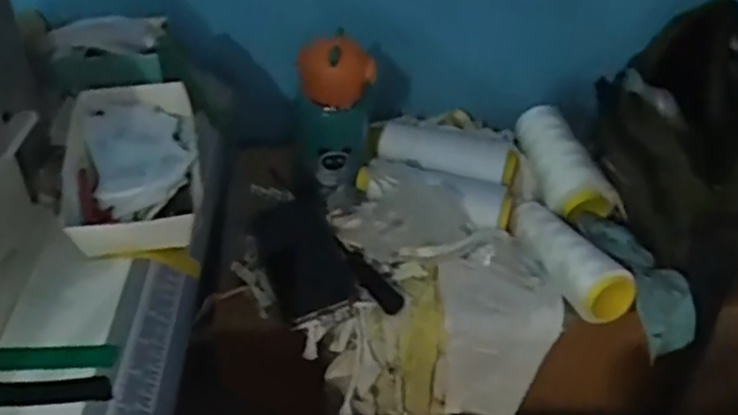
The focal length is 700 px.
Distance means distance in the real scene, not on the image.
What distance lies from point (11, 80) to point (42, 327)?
0.633ft

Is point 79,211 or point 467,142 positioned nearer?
point 79,211

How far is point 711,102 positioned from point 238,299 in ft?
1.779

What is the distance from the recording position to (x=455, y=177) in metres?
0.849

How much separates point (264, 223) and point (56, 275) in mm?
331

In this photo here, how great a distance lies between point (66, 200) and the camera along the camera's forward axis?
0.517 meters

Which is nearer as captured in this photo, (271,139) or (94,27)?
(94,27)

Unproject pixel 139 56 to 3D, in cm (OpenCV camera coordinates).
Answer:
(-21.1, -13.9, 64.8)

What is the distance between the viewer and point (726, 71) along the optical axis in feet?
2.607

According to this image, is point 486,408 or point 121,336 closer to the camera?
point 121,336

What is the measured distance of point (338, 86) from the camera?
745mm

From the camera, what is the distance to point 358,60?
0.698 m

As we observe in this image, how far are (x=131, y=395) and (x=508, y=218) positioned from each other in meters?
0.506

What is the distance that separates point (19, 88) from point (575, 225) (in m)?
0.570

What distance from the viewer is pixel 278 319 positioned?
2.340ft

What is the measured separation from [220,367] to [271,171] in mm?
264

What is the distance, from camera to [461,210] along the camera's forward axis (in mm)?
805

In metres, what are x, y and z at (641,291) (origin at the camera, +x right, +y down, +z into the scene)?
(0.279, 0.086, 0.722)

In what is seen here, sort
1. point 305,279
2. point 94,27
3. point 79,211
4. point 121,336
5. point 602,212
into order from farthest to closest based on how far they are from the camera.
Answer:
point 602,212 > point 305,279 > point 94,27 > point 79,211 > point 121,336

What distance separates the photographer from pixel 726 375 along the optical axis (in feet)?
2.586

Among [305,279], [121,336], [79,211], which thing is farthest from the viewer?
[305,279]

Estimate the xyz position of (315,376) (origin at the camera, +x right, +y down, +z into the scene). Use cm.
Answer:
(-5.6, 17.9, 74.6)

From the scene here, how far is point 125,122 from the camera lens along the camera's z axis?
23.82 inches
